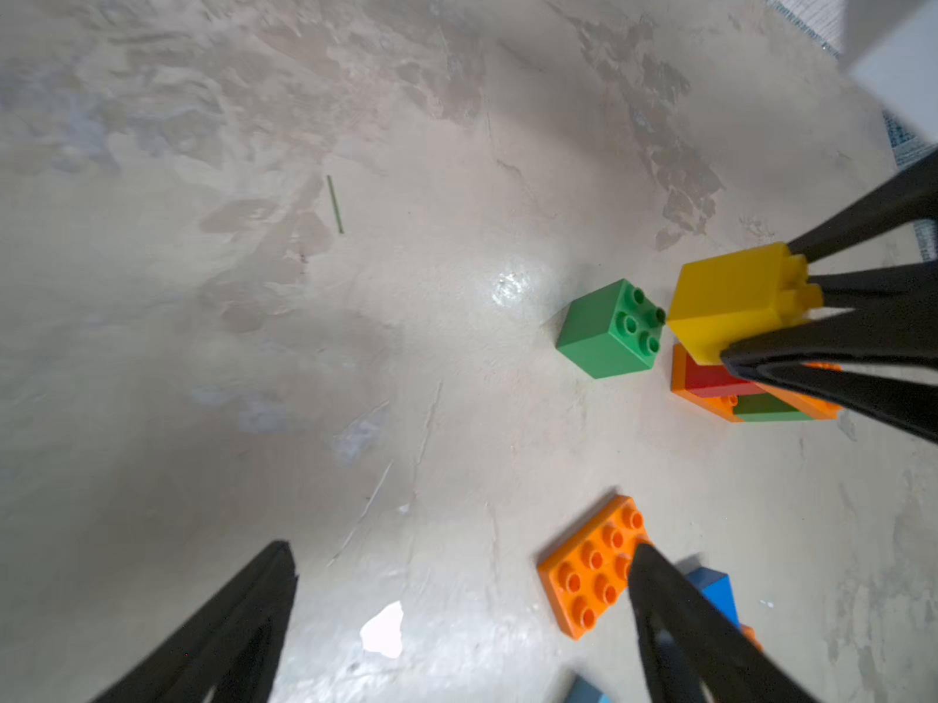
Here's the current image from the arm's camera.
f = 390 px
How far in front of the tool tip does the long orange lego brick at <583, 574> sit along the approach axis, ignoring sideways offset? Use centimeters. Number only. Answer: 5.4
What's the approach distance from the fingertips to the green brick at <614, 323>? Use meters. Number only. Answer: 0.109
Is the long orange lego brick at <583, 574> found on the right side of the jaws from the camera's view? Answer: yes
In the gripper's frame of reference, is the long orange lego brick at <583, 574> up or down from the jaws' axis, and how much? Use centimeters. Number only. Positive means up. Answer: -8.4
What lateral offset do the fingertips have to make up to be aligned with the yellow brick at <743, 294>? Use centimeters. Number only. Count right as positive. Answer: +10.8
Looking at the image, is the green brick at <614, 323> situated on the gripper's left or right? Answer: right
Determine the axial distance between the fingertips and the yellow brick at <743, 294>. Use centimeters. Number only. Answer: 8.1
